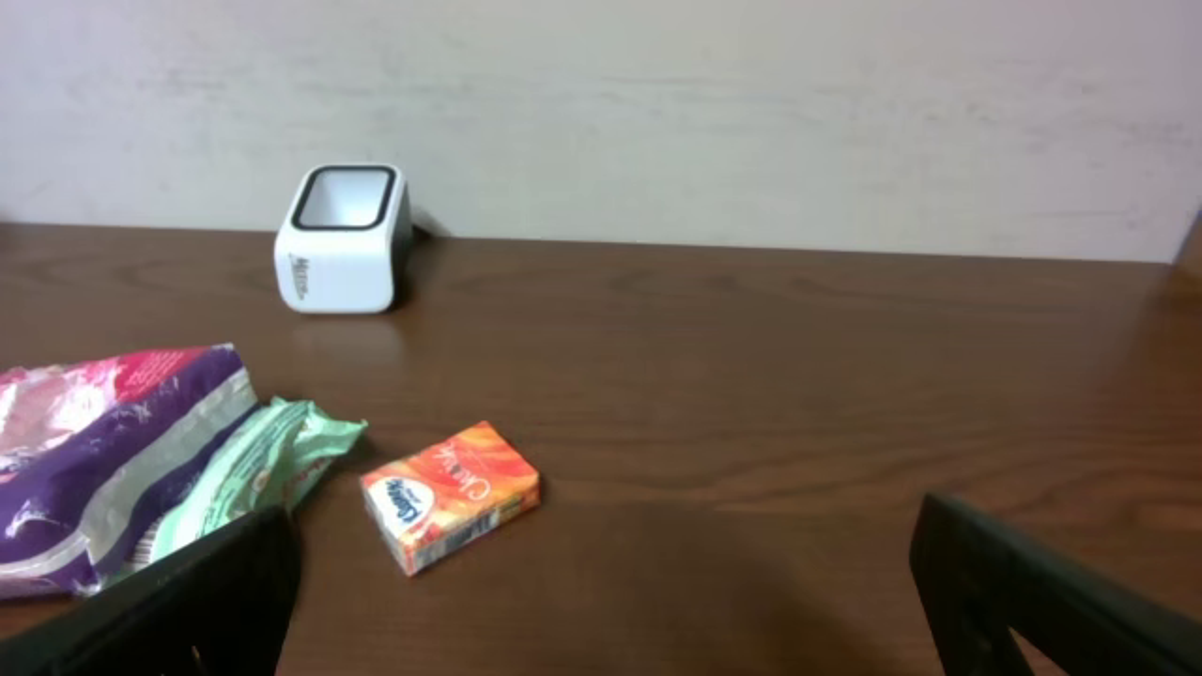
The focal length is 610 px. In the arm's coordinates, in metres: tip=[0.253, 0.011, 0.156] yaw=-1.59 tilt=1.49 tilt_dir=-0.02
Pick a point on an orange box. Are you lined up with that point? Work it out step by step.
Orange box: pixel (444, 494)
Spot straight below the gripper: below the picture
Offset right in the picture ≈ -0.072 m
Offset up in the picture ≈ 0.146 m
Picture right, in the arm's axes = (cos(yaw), sin(yaw)) = (cos(-1.59), sin(-1.59)) = (-0.019, -1.000)
Picture up, in the arm's axes = (-sin(yaw), cos(yaw)) = (1.000, -0.019)
Move = offset right × picture right + offset up × picture up = -0.072 × (-0.019, -1.000) + 0.146 × (1.000, -0.019) = (0.147, 0.069) m
Target = tip + move = (0.253, 0.011) + (0.147, 0.069) = (0.400, 0.080) m
Distance to move = √(0.147² + 0.069²) = 0.162 m
Lined up (within 0.02 m)? 0.162 ≥ 0.02, so no
